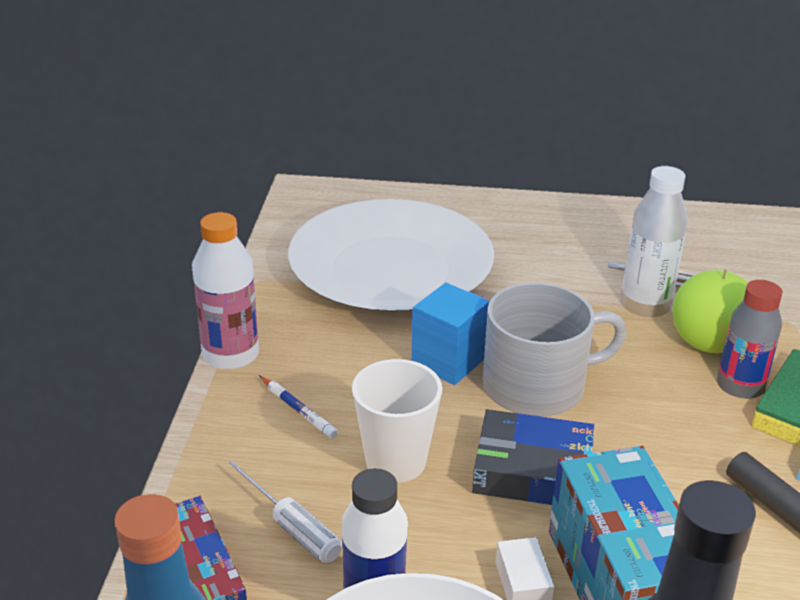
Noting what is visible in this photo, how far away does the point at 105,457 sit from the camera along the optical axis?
177.3 cm

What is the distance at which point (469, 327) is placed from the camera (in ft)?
3.126

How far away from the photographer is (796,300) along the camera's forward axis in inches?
42.93

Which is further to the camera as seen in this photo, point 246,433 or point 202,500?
point 246,433

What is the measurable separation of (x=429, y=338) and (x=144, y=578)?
0.470m

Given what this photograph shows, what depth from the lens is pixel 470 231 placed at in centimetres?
115.0

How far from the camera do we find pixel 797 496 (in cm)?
83.0

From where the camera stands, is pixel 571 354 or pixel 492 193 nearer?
pixel 571 354

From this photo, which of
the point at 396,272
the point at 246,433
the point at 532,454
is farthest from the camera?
the point at 396,272

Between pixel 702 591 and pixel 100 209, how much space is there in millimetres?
2153

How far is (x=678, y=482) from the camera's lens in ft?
2.874

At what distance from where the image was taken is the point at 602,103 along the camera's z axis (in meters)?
2.920

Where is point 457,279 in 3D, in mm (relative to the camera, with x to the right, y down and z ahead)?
(58, -21, 1096)

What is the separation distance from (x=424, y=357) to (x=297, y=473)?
0.171m

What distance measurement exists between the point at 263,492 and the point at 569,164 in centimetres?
192.1

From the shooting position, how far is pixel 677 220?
1.006 m

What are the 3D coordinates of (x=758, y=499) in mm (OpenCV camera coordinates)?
(281, 156, 850)
